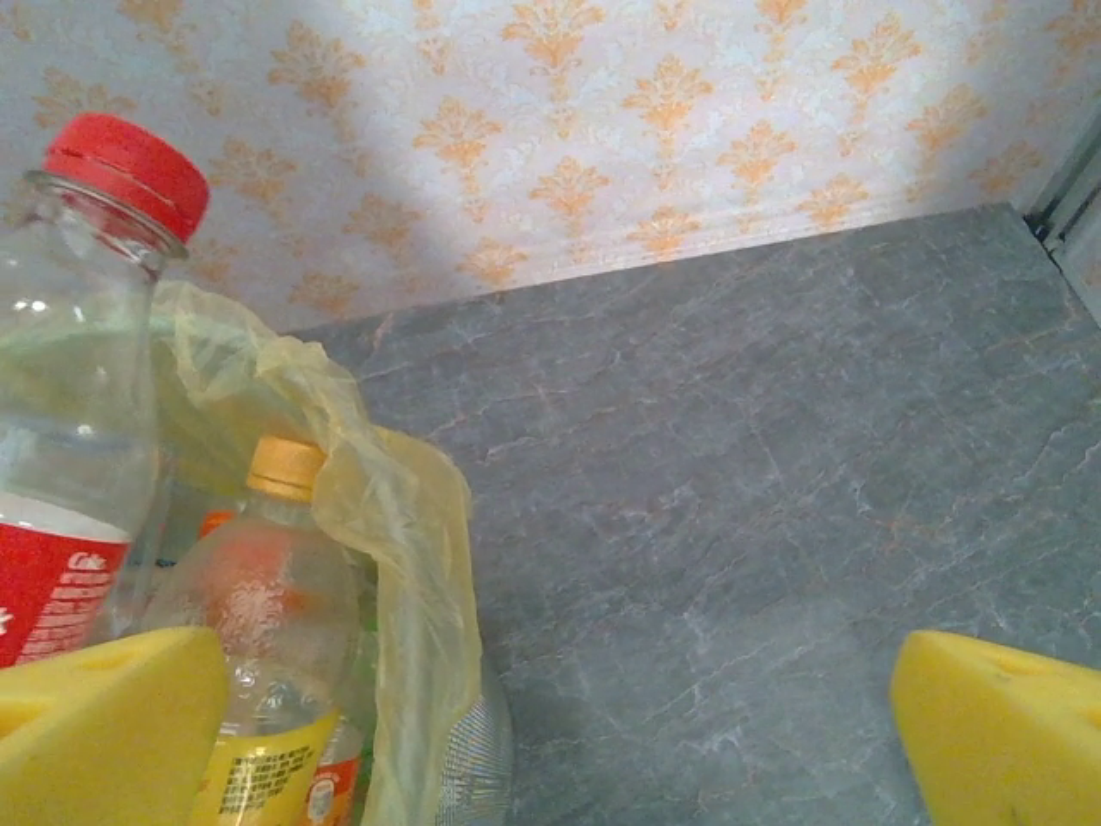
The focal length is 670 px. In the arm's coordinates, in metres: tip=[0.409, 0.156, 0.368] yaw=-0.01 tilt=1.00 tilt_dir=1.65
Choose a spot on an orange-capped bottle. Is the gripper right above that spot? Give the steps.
Orange-capped bottle: at (277, 604)
Going straight down, the gripper lands at: (639, 776)
Offset right in the picture ≈ -0.099 m
Offset up in the picture ≈ 0.036 m
Picture right, in the arm's axes = (cos(yaw), sin(yaw)) = (cos(-0.01), sin(-0.01)) = (1.000, -0.010)
Picture up, in the arm's axes = (-sin(yaw), cos(yaw)) = (0.010, 1.000)
Move = offset right × picture right + offset up × picture up = -0.099 × (1.000, -0.010) + 0.036 × (0.010, 1.000) = (-0.099, 0.037) m
Goal = tip + move = (0.409, 0.156) + (-0.099, 0.037) = (0.310, 0.193) m
Distance to move = √((-0.099)² + 0.037²) = 0.106 m
Lined up (within 0.02 m)? 0.106 ≥ 0.02, so no
